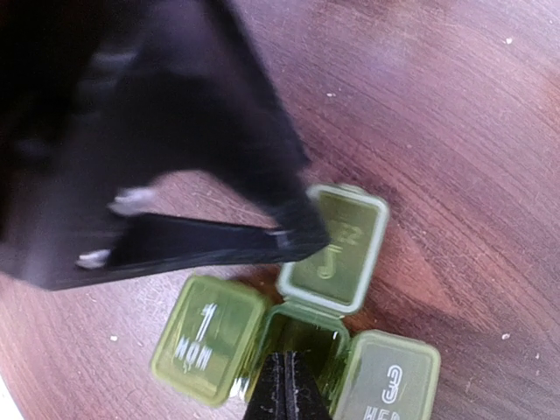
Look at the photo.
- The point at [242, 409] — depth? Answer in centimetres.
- Around 10.6 cm
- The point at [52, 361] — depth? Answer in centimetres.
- Around 13.2 cm
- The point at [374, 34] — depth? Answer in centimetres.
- Around 13.2 cm
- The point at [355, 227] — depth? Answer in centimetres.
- Around 9.8 cm
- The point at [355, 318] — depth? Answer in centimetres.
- Around 10.6 cm
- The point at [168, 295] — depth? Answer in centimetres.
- Around 12.4 cm
